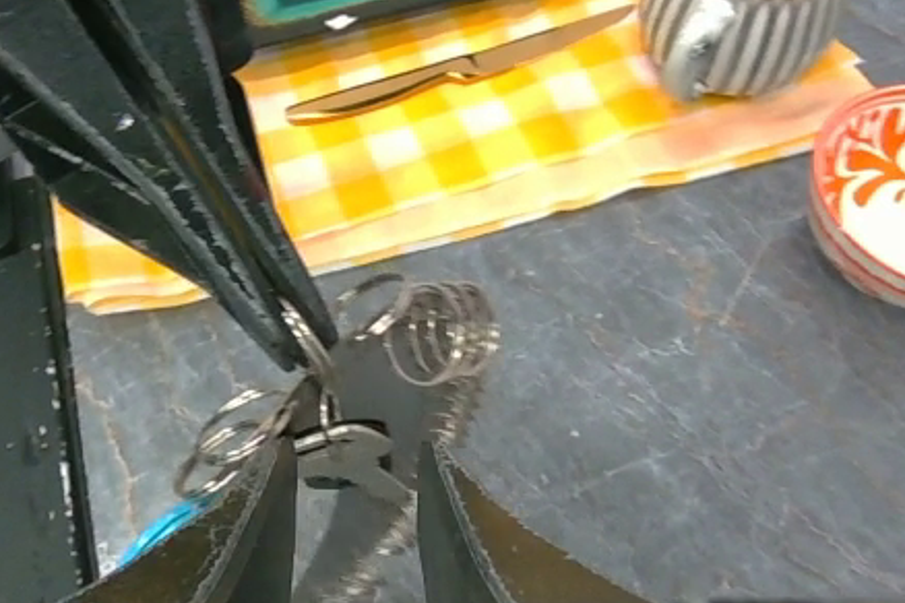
remaining stroke from the jaw tips to the knife: 34.0 cm
fingertip-to-knife lateral offset: 6.8 cm right
